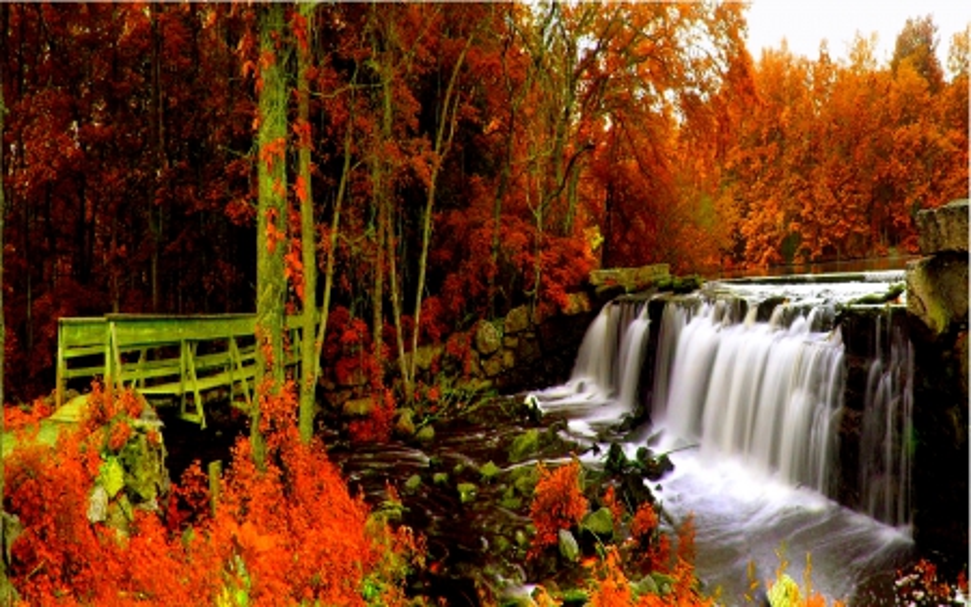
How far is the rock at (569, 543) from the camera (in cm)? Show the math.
Opposite edges: (565, 529), (571, 562)
True size ≈ 38.7 cm
Size in the image = √((571 - 565)² + (562 - 529)²) = 34 px
Focal length ≈ 640 px
Distance from the camera = focal length × true size / size in the image = 640 × 38.7 / 34 = 728.5 cm
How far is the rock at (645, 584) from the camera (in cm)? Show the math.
Opposite edges: (631, 586), (658, 586)
True size ≈ 27.8 cm
Size in the image = 658 - 631 = 27 px
Distance from the camera = focal length × true size / size in the image = 640 × 27.8 / 27 = 659.0 cm
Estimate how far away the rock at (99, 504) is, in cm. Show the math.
Opposite edges: (100, 485), (96, 522)
True size ≈ 34.9 cm
Size in the image = √((100 - 96)² + (522 - 485)²) = 37 px
Distance from the camera = focal length × true size / size in the image = 640 × 34.9 / 37 = 603.7 cm
